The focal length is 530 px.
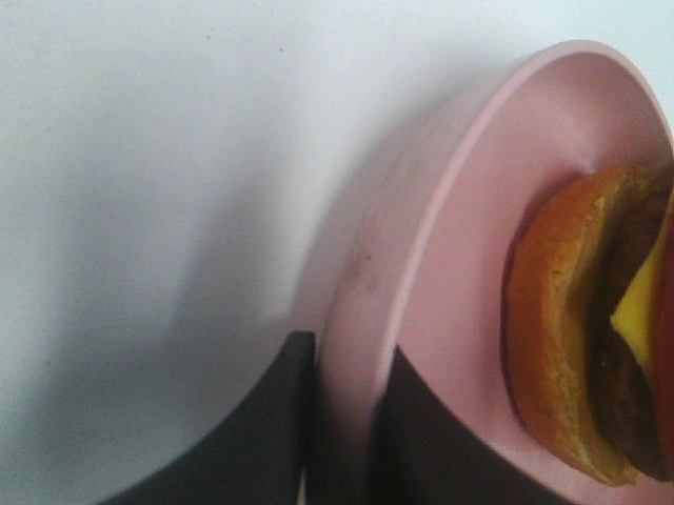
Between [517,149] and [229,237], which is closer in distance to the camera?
[229,237]

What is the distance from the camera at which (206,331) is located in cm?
12.0

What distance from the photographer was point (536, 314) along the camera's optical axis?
155 millimetres

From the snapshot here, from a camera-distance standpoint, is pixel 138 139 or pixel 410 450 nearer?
pixel 410 450

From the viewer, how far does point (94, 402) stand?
10.6 cm

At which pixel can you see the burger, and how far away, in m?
[574, 337], 0.154 m

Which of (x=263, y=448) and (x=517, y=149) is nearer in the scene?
(x=263, y=448)

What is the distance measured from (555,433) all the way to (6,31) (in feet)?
0.55

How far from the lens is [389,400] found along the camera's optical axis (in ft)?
0.29

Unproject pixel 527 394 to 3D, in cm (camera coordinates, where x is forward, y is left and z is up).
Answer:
(16.1, -5.8, -4.9)

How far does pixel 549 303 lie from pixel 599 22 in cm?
13.6

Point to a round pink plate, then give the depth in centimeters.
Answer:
(421, 242), 9.6 centimeters

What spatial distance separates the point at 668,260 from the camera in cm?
13.9

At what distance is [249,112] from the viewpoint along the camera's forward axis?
12.2 centimetres

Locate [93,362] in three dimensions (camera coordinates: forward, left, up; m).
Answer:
(0.106, 0.049, -0.026)

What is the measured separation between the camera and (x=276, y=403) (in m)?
0.08

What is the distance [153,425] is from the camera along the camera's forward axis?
112 millimetres

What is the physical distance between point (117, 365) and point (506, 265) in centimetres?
11.6

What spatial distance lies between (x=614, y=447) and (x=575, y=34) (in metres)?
0.15
